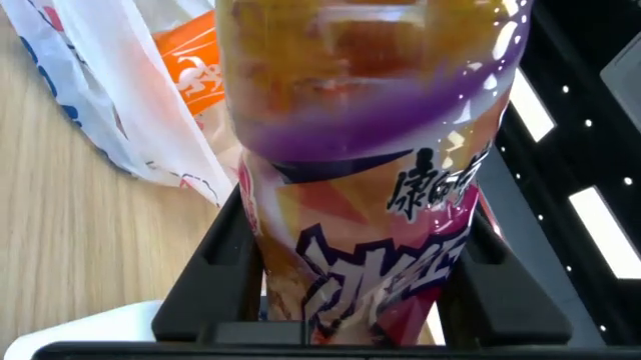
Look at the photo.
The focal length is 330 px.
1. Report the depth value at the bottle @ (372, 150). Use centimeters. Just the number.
6.1
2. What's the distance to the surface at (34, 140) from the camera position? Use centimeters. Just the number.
16.8
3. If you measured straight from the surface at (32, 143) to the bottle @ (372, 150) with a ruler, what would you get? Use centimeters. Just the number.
18.8
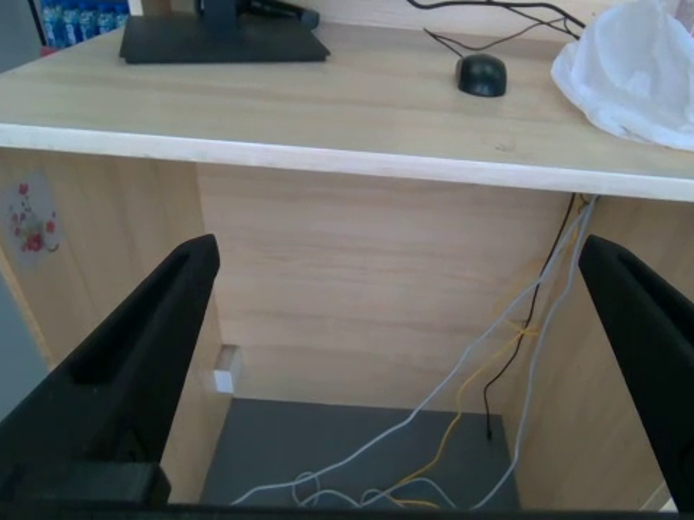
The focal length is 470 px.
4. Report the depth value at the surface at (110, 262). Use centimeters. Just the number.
66.3
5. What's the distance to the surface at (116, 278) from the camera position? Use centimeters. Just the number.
68.3
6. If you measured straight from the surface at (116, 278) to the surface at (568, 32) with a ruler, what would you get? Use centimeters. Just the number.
75.0
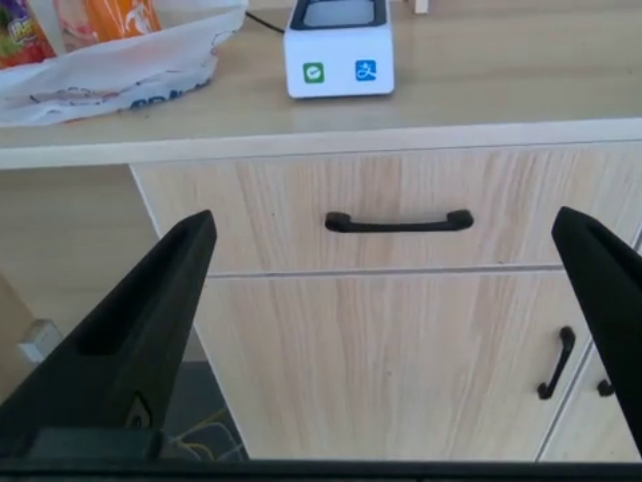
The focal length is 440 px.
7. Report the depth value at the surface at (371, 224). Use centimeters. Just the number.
40.7
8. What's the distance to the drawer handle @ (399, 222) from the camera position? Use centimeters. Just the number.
40.9
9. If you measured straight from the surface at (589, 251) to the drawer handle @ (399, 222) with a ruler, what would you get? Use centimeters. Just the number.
30.9
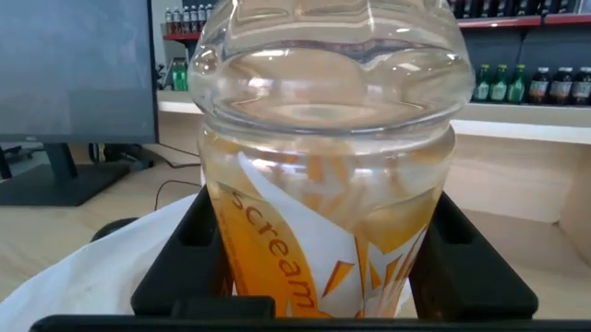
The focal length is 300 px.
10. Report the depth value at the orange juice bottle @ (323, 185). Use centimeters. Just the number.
6.7
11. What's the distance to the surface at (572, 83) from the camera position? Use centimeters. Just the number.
133.2
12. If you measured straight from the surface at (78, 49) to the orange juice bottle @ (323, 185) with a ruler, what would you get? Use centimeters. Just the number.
67.5
